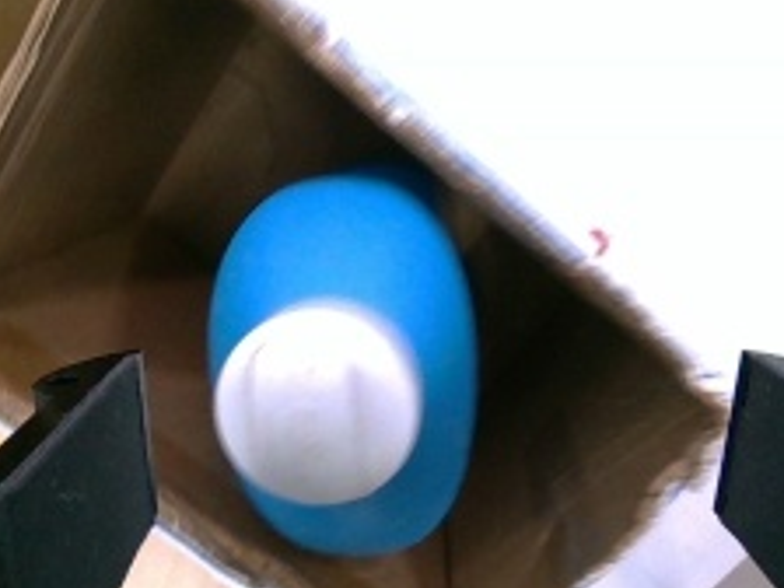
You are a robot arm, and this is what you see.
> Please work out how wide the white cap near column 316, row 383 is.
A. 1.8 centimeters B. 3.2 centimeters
B.
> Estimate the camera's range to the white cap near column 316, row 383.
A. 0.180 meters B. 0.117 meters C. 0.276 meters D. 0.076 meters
B.
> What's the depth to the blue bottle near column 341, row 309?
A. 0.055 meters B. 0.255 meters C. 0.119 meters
C.
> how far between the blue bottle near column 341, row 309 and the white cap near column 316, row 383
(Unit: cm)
1.2 centimeters
